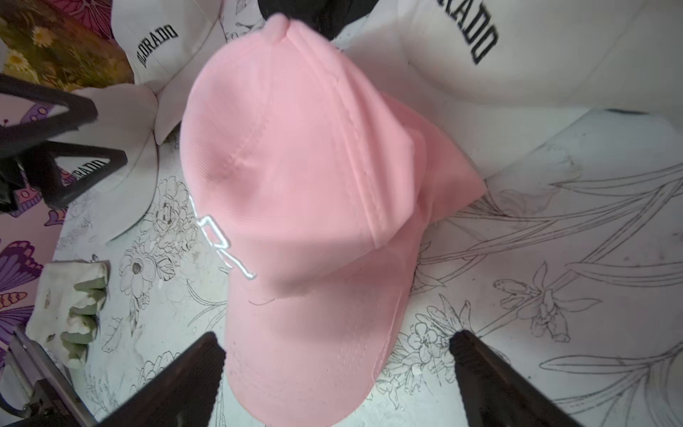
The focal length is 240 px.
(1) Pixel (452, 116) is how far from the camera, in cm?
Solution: 17cm
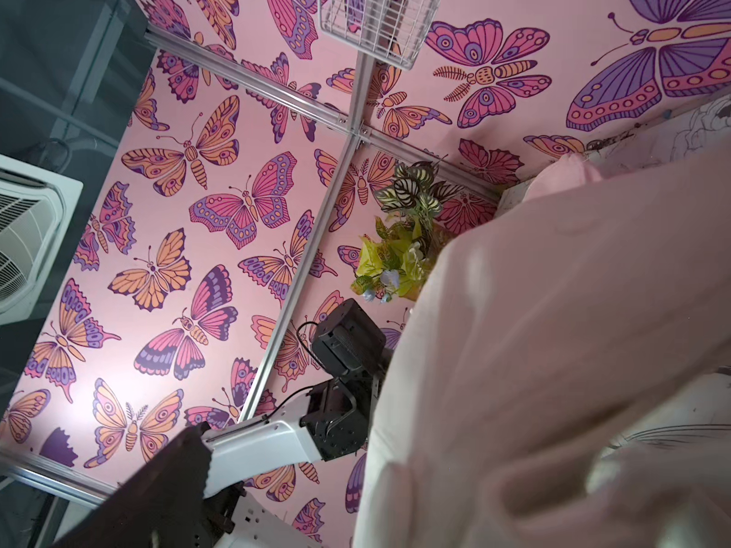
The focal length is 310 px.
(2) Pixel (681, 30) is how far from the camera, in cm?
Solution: 34cm
